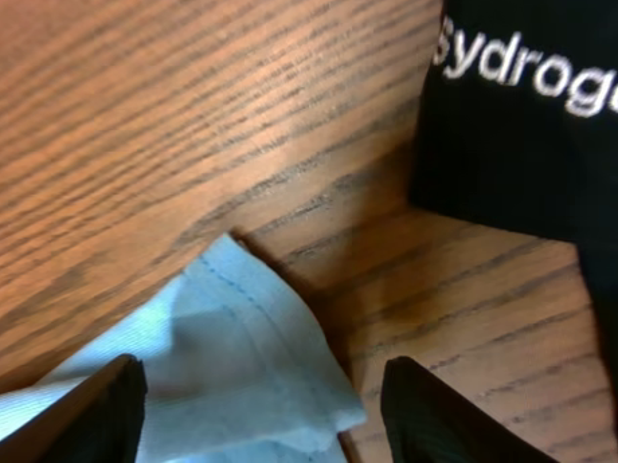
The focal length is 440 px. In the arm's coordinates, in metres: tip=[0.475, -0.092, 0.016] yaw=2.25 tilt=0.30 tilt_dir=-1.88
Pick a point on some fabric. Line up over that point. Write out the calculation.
Fabric: pixel (253, 397)
Going straight down, the gripper lands at: (267, 360)
Offset right in the image ~ -0.003 m
Offset up in the image ~ -0.009 m
Image right, in the arm's axes = (cos(yaw), sin(yaw)) = (cos(2.25), sin(2.25)) = (-0.628, 0.778)
Image up, in the arm's axes = (-sin(yaw), cos(yaw)) = (-0.778, -0.628)
Move = offset right * image right + offset up * image up = -0.003 * (-0.628, 0.778) + (-0.009) * (-0.778, -0.628) = (0.009, 0.003) m
Target = tip + move = (0.475, -0.092) + (0.009, 0.003) = (0.484, -0.089) m
Distance to move = sqrt(0.009**2 + 0.003**2) = 0.009 m
Already lined up (within 0.02 m)? 0.009 < 0.02, so yes
